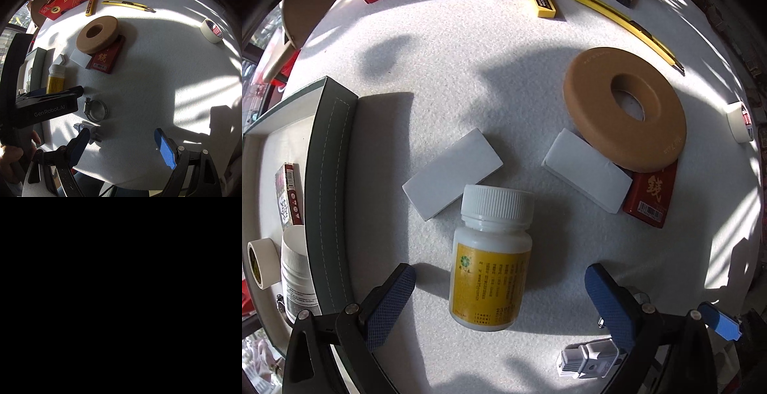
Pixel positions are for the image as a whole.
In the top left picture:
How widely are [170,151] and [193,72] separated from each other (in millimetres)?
126

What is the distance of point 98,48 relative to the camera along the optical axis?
116 mm

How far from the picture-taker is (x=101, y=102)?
0.142 meters

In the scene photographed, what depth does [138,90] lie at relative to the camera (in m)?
0.133

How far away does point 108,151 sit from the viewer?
0.154 m

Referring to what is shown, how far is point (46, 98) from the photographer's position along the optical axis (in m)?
0.081

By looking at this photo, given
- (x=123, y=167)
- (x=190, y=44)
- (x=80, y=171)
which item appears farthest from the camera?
(x=80, y=171)

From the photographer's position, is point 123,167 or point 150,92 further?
point 123,167

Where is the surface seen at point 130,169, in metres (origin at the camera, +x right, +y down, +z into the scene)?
(0.016, 0.127, 0.149)

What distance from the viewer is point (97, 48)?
11.7cm

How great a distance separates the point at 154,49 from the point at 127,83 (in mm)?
71

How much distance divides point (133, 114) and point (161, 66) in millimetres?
83

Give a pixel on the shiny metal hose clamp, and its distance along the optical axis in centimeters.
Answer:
(96,111), 15.0 centimeters

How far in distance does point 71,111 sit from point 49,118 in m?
0.029

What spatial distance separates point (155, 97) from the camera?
0.424 feet

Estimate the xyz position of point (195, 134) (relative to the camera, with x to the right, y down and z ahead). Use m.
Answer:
(0.129, 0.053, 0.119)

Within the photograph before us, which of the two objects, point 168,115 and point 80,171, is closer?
point 168,115

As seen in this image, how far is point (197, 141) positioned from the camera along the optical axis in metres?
0.119
